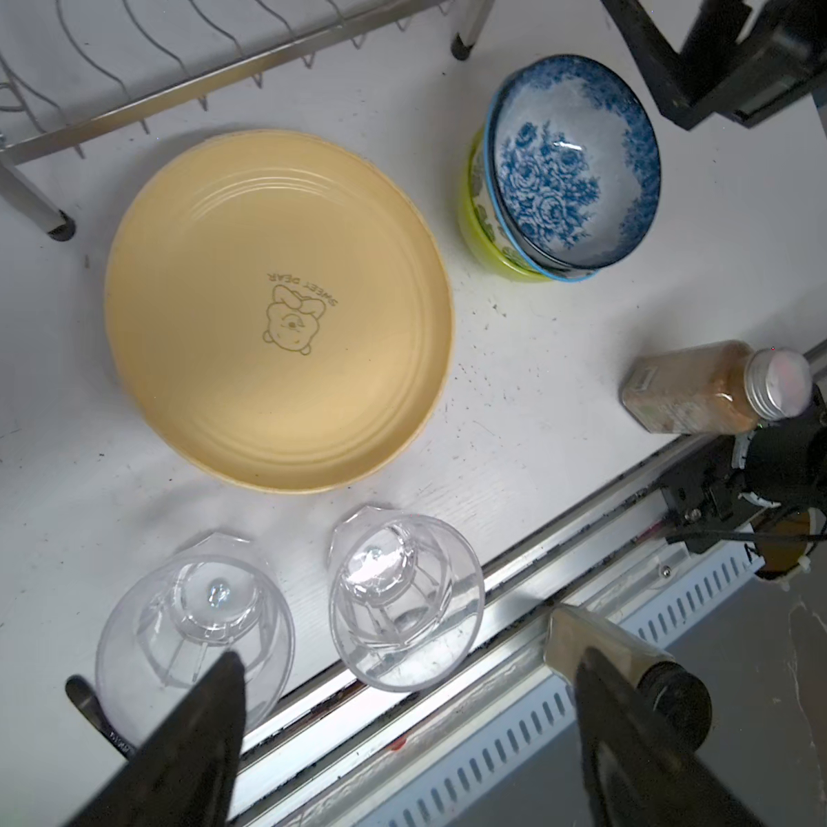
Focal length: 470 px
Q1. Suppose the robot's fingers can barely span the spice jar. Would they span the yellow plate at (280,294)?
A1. no

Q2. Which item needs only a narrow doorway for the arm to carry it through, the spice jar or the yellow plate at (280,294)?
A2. the spice jar

